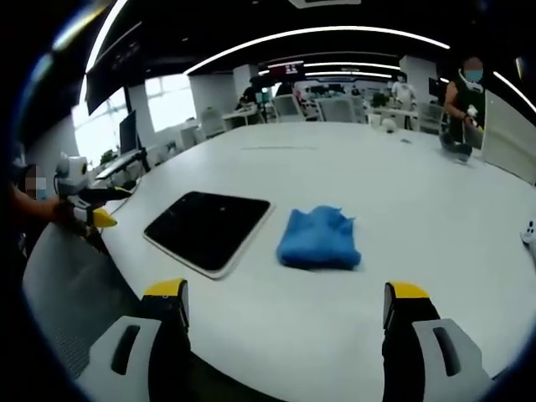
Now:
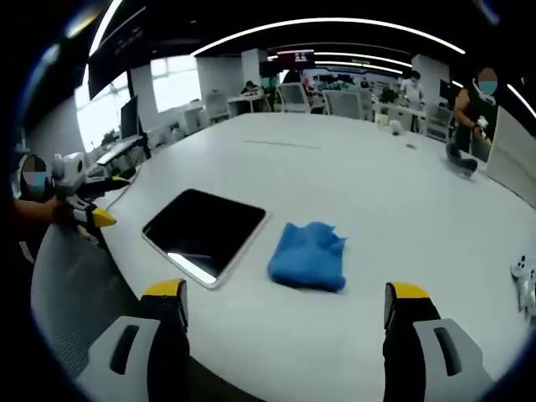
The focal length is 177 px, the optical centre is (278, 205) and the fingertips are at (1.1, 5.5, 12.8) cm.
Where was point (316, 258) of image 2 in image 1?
[327, 237]
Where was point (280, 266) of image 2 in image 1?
[290, 248]
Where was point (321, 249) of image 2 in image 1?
[330, 229]
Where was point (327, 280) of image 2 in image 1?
[340, 255]
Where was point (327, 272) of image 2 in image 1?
[340, 248]
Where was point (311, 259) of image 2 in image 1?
[321, 238]
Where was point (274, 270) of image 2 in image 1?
[283, 252]
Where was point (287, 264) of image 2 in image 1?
[297, 245]
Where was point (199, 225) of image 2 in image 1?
[202, 222]
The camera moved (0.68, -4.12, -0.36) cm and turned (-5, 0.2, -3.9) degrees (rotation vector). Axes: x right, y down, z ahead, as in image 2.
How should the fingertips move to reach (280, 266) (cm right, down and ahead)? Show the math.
In image 1: (290, 248)
Lens distortion: too large to triangulate
Depth by eye ≈ 20.1 cm
Right of the camera ≈ 0.3 cm
Down from the camera ≈ 7.3 cm
Offset = (right, down, depth) − fingertips = (0.3, 7.3, 20.1) − (1.1, 5.5, 12.8) = (-0.8, 1.8, 7.3) cm
Between the fingers? no
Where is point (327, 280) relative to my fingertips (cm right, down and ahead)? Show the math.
In image 1: (340, 255)
Lens distortion: too large to triangulate
Depth by eye ≈ 18.1 cm
Right of the camera ≈ 5.4 cm
Down from the camera ≈ 8.4 cm
Offset = (right, down, depth) − fingertips = (5.4, 8.4, 18.1) − (1.1, 5.5, 12.8) = (4.3, 2.9, 5.3) cm
Between the fingers? no
